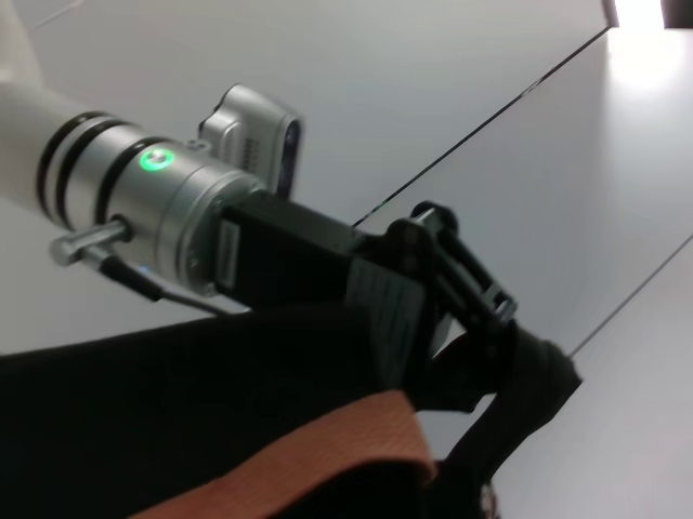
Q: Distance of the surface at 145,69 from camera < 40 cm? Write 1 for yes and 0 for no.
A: 0
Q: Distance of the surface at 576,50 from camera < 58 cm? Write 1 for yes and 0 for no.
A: 0
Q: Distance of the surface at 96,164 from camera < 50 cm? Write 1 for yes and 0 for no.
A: 1
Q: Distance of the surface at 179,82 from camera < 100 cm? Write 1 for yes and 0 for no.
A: 1
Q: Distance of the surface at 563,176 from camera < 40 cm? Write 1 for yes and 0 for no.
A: 0
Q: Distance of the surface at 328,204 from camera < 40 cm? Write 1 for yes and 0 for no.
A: 0
